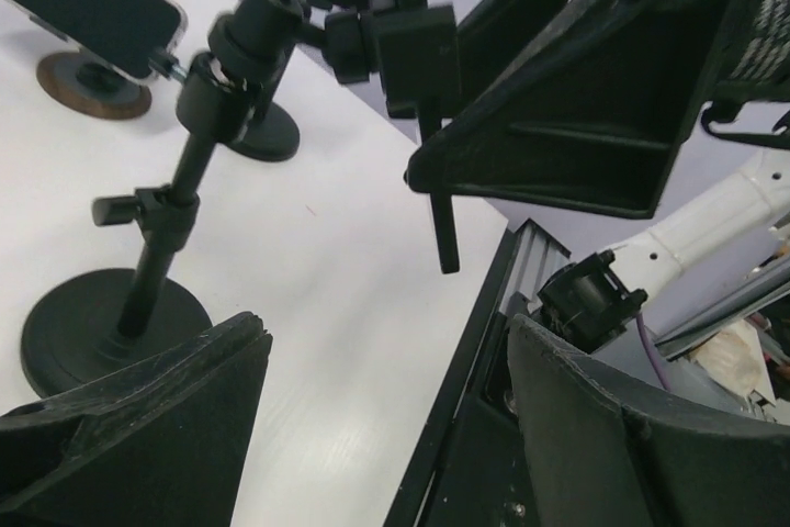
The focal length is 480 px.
Relative to the phone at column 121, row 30, the gripper is on the right.
Best lateral move for the gripper to line up with the stand at column 78, row 81: left.
